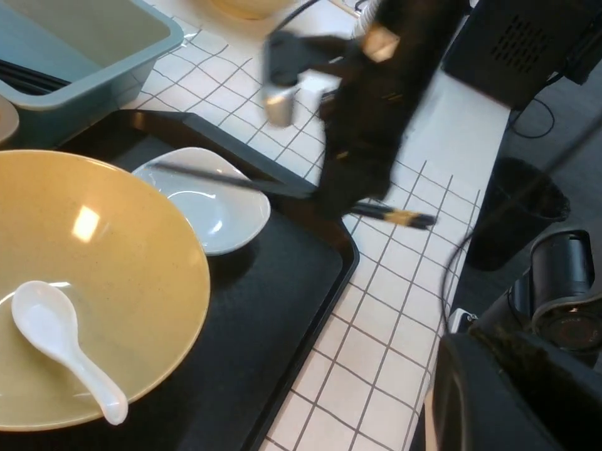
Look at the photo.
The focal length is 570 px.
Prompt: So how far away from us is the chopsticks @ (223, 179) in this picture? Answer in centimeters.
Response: 56.5 cm

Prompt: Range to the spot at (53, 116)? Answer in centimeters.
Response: 51.2 cm

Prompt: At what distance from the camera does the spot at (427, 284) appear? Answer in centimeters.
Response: 62.3 cm

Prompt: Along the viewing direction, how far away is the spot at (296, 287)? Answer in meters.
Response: 0.552 m

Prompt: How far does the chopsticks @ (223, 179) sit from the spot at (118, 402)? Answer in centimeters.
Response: 28.5 cm

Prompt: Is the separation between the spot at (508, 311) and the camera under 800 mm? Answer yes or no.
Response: yes

